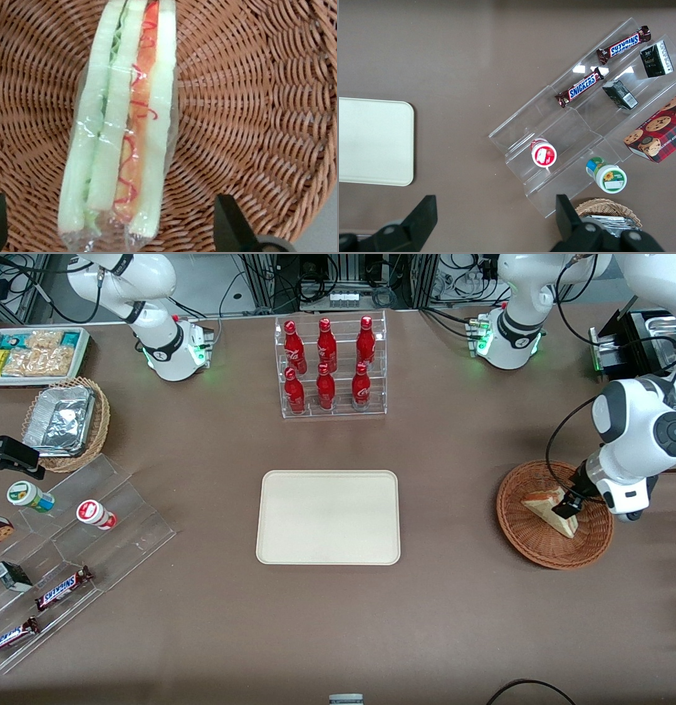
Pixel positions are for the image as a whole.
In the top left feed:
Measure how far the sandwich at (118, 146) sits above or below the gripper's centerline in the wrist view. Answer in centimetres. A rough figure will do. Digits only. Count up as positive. 2
